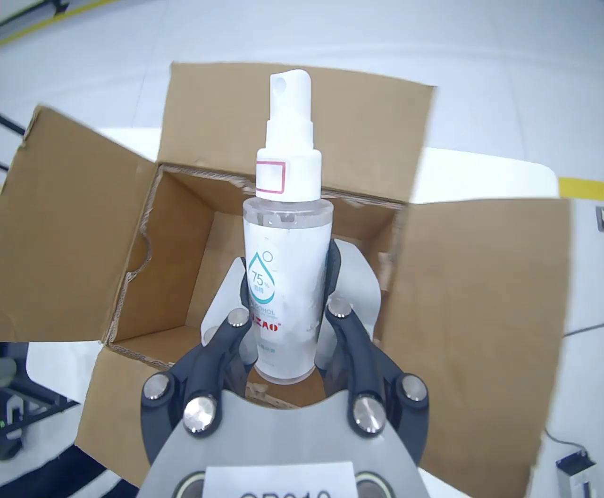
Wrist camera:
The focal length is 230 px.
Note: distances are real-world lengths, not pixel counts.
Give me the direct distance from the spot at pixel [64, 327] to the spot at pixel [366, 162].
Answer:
0.374 meters
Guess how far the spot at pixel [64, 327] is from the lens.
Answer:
0.238 meters
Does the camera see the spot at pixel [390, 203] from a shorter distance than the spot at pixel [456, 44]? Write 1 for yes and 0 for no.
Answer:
1
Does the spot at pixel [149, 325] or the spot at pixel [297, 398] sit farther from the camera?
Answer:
the spot at pixel [149, 325]
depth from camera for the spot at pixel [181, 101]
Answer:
0.271 meters
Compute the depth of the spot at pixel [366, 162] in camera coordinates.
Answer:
0.244 meters
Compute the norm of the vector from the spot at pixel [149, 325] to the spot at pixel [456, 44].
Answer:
1.833 meters
